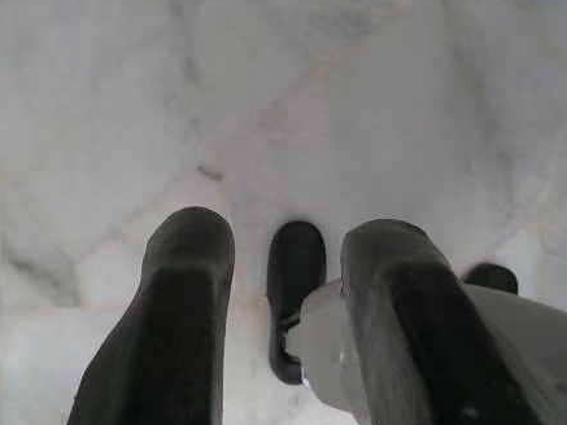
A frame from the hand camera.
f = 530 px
Looking at this photo, what's the depth of the spot at pixel (289, 13)?
Answer: 25.3 inches.
Let me know the depth of the spot at pixel (332, 179).
Answer: 25.6 inches.
The spot at pixel (238, 402) is less than 20 inches from camera, true? (Y/N)
Answer: N.
From this vantage point, how far off is the spot at pixel (136, 127)?
Answer: 24.9 inches.
How far is it from the spot at pixel (332, 179) over to the spot at pixel (136, 127)?
Answer: 9.7 inches.
How far is the spot at pixel (18, 219) from where the picture was taken?
Answer: 24.7 inches.
How far back from the lens is the spot at pixel (297, 222)?
Answer: 25.4 inches.
Checking: how far is the spot at pixel (502, 47) from my camera right now?
Answer: 26.3 inches.
